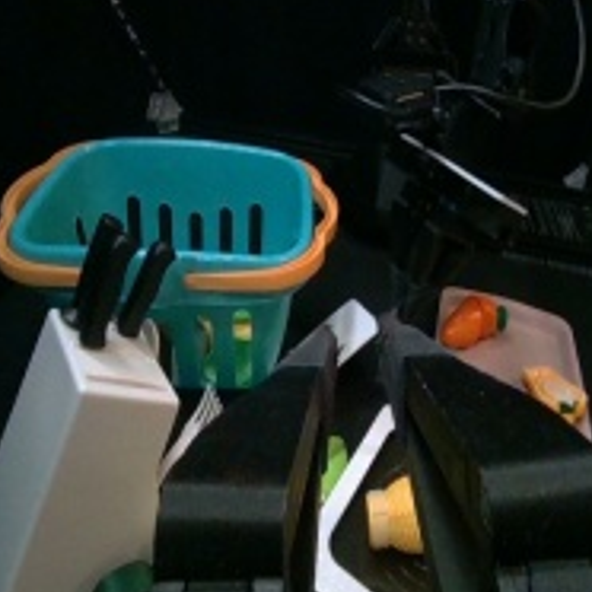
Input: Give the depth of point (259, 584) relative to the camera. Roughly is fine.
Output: 7 centimeters
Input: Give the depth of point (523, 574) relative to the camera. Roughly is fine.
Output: 7 centimeters
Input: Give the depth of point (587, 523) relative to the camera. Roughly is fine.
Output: 7 centimeters
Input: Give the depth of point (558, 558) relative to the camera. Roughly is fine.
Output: 7 centimeters
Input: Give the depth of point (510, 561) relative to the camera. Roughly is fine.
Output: 7 centimeters
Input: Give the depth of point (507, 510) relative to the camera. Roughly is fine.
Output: 7 centimeters
